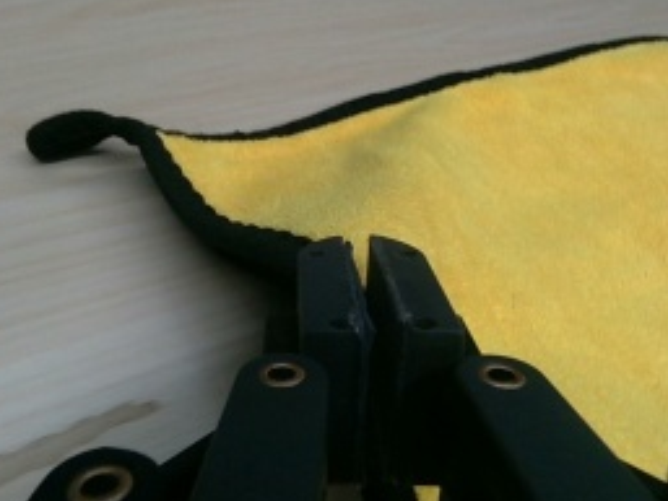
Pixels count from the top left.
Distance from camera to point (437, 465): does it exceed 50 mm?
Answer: yes
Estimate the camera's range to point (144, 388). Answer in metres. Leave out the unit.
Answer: 0.163
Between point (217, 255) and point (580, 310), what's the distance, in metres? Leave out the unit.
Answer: 0.131
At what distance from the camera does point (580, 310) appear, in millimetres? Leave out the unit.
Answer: 205
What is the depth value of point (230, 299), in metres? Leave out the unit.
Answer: 0.187
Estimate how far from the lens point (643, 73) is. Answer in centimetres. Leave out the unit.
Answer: 31.2
